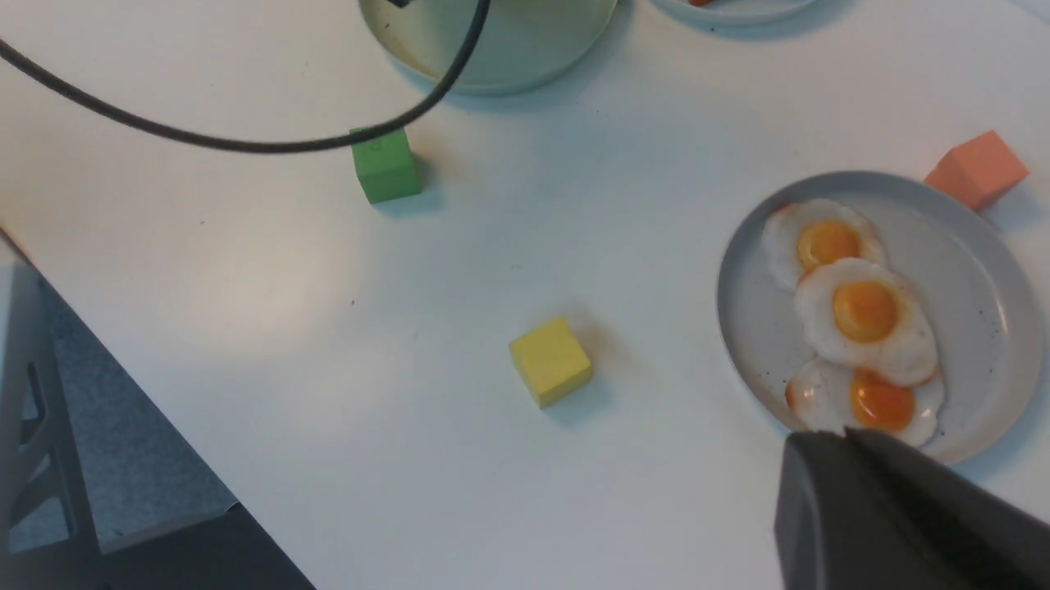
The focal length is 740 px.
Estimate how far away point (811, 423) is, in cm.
42.7
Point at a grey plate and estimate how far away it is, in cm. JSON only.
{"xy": [949, 255], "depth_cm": 46.5}
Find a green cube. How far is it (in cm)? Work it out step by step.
Location: (388, 174)
Edges: (376, 138), (395, 198)
Size in pixels = sqrt((395 - 376)**2 + (198 - 138)**2) = 63 px
Real size ~ 4.1 cm
Depth = focal length * real size / size in pixels = 740 * 4.1 / 63 = 48.2 cm
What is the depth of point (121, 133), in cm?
52.5
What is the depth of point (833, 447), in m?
0.102
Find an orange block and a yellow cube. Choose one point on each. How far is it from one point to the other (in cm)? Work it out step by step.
Orange block: at (979, 170), depth ~ 45.1 cm
Yellow cube: at (552, 361), depth ~ 41.6 cm
Offset across the image ~ 28.2 cm
Depth offset = 45.1 - 41.6 = 3.5 cm
Distance = sqrt(offset across the image**2 + depth offset**2) = sqrt(28.2**2 + 3.5**2) = 28.4 cm
